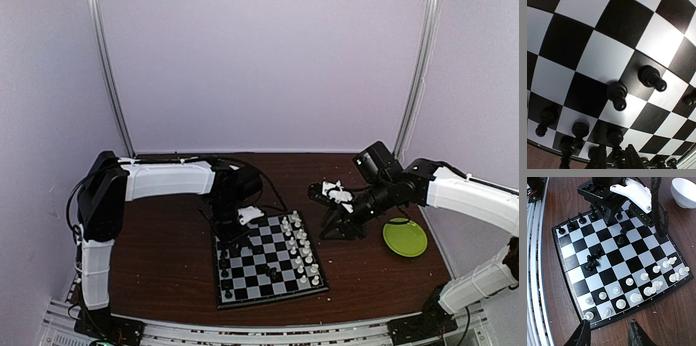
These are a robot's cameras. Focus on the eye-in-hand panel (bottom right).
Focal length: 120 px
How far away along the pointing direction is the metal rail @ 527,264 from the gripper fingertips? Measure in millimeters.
Depth-wise, along the approach, the metal rail @ 527,264 lies in front of the fingers by 202 millimeters.
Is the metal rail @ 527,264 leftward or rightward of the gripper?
The side of the gripper that the metal rail @ 527,264 is on is the left.
